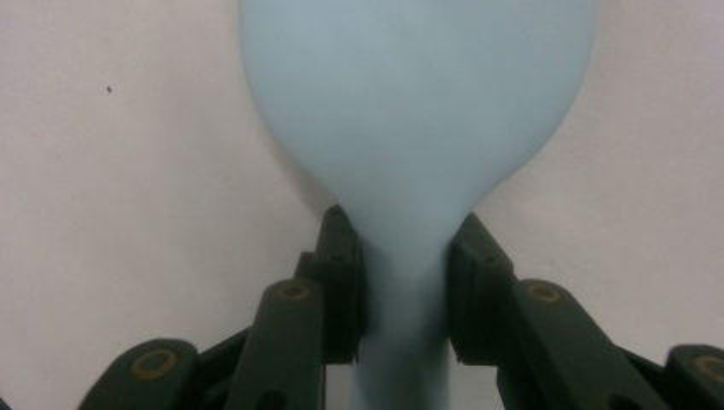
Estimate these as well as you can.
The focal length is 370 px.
Can you tell how far the blue hairbrush at pixel column 419, row 110 is from the camera (cm)? Format: JSON

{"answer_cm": 7.5}

Please tell me the depth of the point at column 712, row 197 as seen from the camera. Answer in cm. Format: JSON

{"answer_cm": 11.6}

is the point at column 504, row 86 closer than 10 centimetres to the camera
Format: JSON

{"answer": true}

camera to the point at column 147, row 79 distance pls
Answer in cm. Format: JSON

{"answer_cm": 11.1}

Checking: how far is the blue hairbrush at pixel column 419, row 110 from the point at column 299, row 357 (cm)? Format: JSON

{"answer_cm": 5.1}

